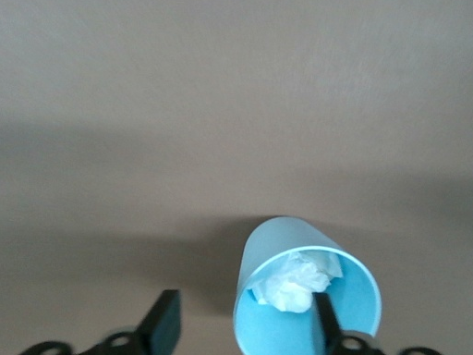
Find the gripper-frame vertical offset from the pointing axis to the blue cup at (274,338). (in cm)
Answer:
2.6 cm down in the tool frame.
Is the gap between the fingertips and the white tissue at (307,272) smaller than 3 cm?
Answer:
no
Determine the axial distance between the fingertips and the blue cup at (274,338). (in cm)
Answer:
Something like 3.4 cm.
